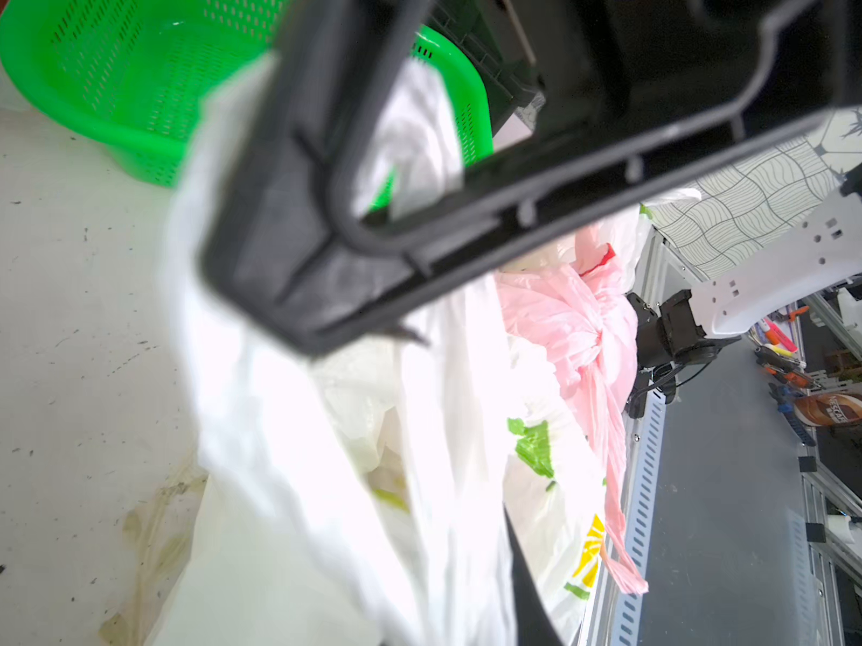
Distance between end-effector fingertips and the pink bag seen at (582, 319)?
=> 0.186 metres from the fingertips.
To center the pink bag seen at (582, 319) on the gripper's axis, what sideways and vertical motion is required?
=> Move 0.078 metres right and 0.031 metres down.
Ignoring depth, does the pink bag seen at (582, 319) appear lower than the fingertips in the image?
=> No.
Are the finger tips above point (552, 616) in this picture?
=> Yes.
